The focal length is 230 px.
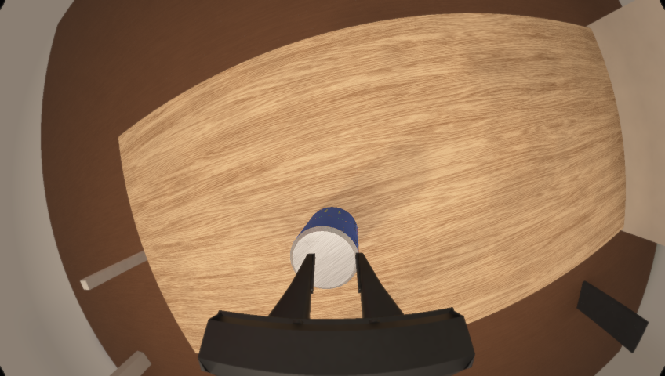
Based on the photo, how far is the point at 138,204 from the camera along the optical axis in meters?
0.379

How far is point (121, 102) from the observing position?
1.279 meters

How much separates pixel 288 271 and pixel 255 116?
251 mm

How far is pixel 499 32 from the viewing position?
0.912 ft

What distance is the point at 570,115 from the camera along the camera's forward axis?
27.7 centimetres

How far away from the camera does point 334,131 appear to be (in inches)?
12.90

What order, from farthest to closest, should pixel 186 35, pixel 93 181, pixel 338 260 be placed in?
1. pixel 93 181
2. pixel 186 35
3. pixel 338 260

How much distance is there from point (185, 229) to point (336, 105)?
34.2 cm

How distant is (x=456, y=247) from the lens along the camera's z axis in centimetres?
33.0

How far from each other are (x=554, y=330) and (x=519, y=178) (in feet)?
7.720

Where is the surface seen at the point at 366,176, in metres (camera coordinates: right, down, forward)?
(0.048, -0.016, 0.331)

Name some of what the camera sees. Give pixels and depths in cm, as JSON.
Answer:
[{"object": "can", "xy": [328, 247], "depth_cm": 23.3}]

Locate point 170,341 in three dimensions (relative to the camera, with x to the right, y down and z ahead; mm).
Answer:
(-1535, 1453, 1511)

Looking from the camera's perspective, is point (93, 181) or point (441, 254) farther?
point (93, 181)

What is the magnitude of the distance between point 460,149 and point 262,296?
1.334 feet

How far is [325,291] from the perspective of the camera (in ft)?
1.173

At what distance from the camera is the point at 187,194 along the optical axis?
362mm

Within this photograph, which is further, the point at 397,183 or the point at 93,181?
the point at 93,181
